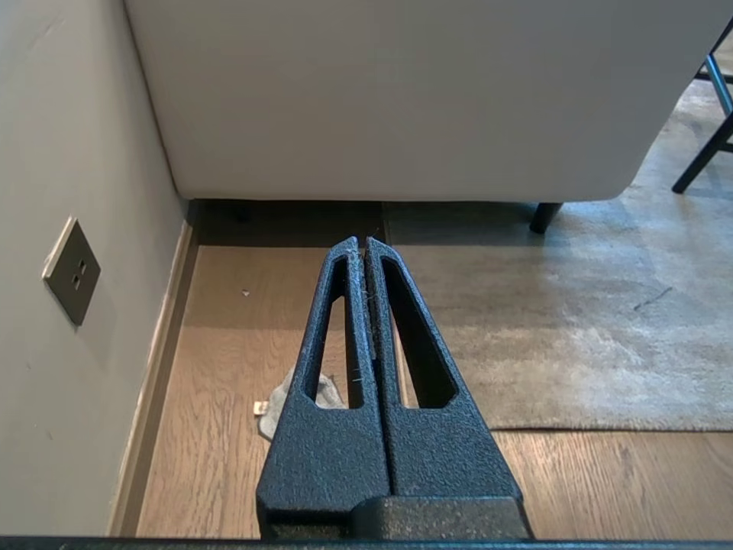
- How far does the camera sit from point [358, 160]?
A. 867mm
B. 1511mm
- A. 867mm
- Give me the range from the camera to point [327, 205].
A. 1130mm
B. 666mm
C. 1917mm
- A. 1130mm
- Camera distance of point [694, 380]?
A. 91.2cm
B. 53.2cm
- A. 91.2cm
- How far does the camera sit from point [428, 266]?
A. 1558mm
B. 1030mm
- B. 1030mm
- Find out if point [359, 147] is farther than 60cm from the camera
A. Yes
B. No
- A. Yes
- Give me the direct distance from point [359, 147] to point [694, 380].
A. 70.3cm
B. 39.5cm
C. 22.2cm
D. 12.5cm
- A. 70.3cm
